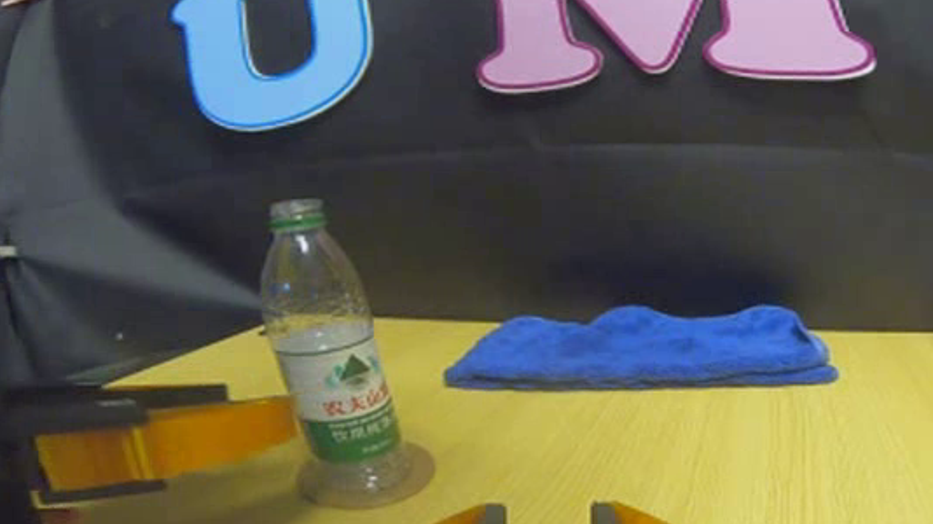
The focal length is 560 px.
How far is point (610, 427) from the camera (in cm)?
43.6
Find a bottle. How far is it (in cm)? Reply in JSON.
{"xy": [367, 468], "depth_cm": 35.6}
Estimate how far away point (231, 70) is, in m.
0.603
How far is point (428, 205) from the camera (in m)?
0.629
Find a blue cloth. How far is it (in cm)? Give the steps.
Position in the image: (631, 351)
Endpoints: (474, 347), (823, 347)
Apparent span = 823 - 474 = 349 px
Actual span ≈ 34.9 cm
Depth = focal length × actual span / apparent span = 560 × 34.9 / 349 = 56.0 cm
